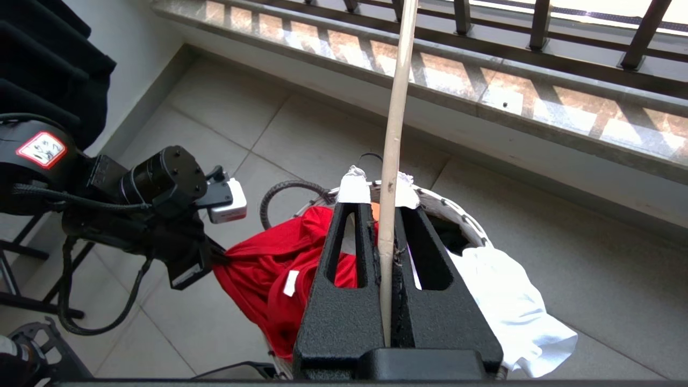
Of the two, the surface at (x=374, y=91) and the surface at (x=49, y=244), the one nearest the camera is the surface at (x=374, y=91).
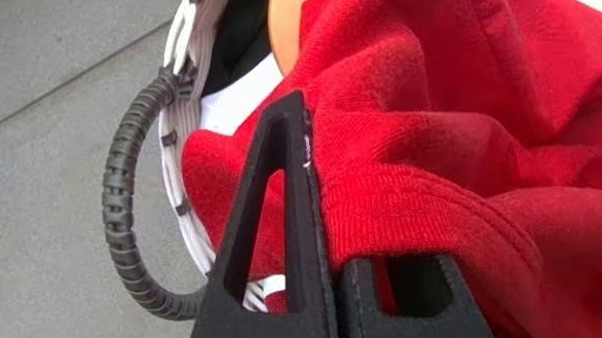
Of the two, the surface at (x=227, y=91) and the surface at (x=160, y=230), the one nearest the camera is the surface at (x=227, y=91).
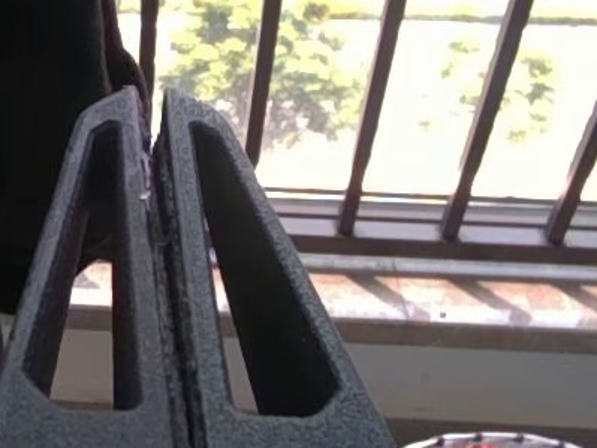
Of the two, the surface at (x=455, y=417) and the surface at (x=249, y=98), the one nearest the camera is the surface at (x=249, y=98).
